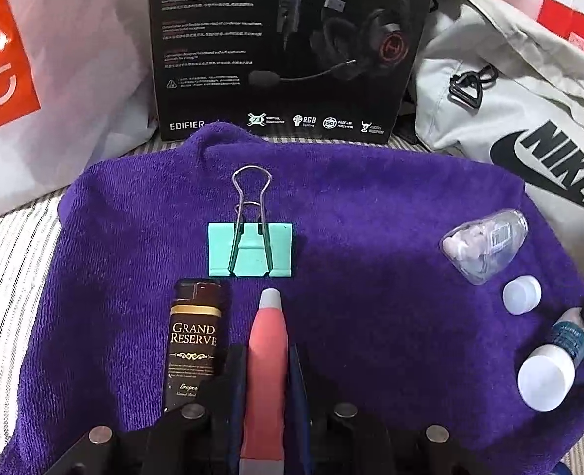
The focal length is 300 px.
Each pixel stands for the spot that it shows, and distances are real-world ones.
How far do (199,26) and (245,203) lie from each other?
0.439 ft

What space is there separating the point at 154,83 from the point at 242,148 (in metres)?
0.100

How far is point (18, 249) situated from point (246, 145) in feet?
0.562

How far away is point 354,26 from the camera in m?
0.185

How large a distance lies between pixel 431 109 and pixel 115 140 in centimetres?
27.3

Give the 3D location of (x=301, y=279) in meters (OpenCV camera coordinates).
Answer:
(0.005, 0.021, 0.151)

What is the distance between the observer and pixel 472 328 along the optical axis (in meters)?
0.146

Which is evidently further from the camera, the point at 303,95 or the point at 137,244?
the point at 303,95

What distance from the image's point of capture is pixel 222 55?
188 millimetres

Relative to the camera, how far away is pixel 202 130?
171 mm

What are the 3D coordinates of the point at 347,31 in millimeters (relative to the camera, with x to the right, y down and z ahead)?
(45, -157, 188)

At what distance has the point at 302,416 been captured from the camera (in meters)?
0.071

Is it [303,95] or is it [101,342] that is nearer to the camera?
[101,342]

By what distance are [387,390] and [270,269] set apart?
0.264ft

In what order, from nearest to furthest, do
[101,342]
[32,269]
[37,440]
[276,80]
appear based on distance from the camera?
[37,440]
[101,342]
[32,269]
[276,80]

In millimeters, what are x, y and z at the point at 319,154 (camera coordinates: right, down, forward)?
(17, -51, 180)

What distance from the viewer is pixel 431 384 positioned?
0.122 m

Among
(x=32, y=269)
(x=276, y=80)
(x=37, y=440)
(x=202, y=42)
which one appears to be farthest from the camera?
(x=276, y=80)

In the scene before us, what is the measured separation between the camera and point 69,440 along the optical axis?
0.066 metres

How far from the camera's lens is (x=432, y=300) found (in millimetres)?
154

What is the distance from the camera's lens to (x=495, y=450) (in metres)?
0.099

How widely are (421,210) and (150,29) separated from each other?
0.230m

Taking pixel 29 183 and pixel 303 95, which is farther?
pixel 303 95
